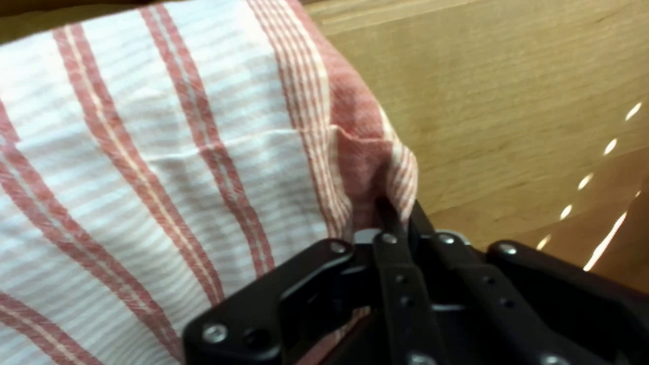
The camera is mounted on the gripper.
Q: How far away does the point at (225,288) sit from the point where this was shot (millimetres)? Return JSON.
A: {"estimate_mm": 175}
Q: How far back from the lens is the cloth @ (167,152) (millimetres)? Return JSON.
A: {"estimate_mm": 141}
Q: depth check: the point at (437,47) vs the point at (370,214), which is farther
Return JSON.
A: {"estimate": "point at (437,47)"}
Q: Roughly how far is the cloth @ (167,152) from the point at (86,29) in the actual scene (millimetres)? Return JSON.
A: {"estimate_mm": 51}
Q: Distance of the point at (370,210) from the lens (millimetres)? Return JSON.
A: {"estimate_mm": 158}
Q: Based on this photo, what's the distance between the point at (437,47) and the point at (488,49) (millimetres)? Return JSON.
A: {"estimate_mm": 33}
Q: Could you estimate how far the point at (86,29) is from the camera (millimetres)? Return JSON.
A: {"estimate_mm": 132}
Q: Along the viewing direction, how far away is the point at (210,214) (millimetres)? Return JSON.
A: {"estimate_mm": 155}
